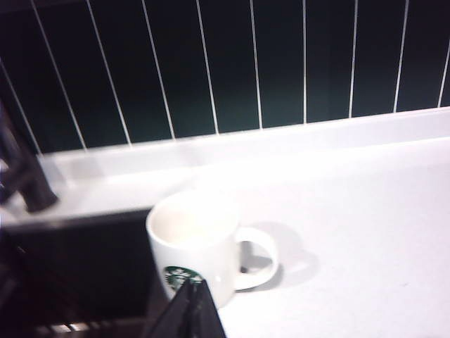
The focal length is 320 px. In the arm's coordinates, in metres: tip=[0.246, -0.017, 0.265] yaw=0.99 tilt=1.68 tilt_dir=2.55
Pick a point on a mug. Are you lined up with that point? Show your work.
Mug: at (195, 234)
Going straight down, the gripper lands: below the picture
Offset right in the picture ~ -0.046 m
Offset up in the picture ~ 0.216 m
Picture right, in the arm's axes = (cos(yaw), sin(yaw)) = (cos(0.99), sin(0.99)) = (0.549, 0.836)
Picture up, in the arm's axes = (-sin(yaw), cos(yaw)) = (-0.836, 0.549)
Move = offset right * picture right + offset up * picture up = -0.046 * (0.549, 0.836) + 0.216 * (-0.836, 0.549) = (-0.206, 0.080) m
Goal = tip + move = (0.246, -0.017) + (-0.206, 0.080) = (0.040, 0.063) m
Distance to move = sqrt((-0.206)**2 + 0.080**2) = 0.221 m
Lined up (within 0.02 m)? 0.221 >= 0.02, so no
